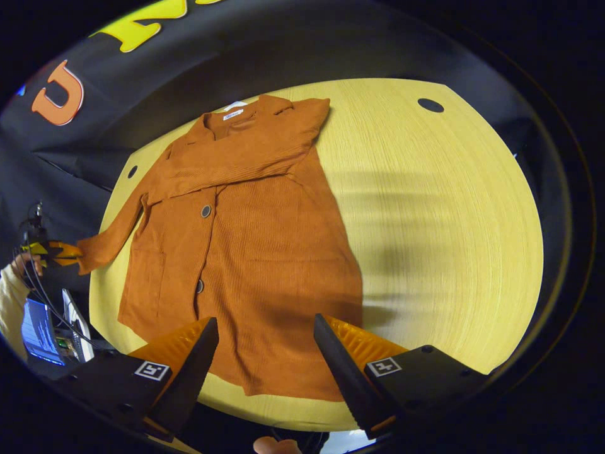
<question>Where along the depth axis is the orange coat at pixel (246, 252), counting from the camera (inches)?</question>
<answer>Its depth is about 9.9 inches.</answer>
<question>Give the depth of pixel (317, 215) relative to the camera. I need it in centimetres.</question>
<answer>Pixel (317, 215) sits about 24.6 centimetres away.</answer>
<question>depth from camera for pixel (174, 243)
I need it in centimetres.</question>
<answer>29.5 centimetres, roughly.</answer>
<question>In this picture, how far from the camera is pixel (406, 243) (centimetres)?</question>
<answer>20.9 centimetres from the camera.</answer>
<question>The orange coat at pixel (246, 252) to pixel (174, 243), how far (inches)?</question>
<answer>6.0 inches or so.</answer>
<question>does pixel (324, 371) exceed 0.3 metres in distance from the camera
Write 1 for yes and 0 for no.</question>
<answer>0</answer>
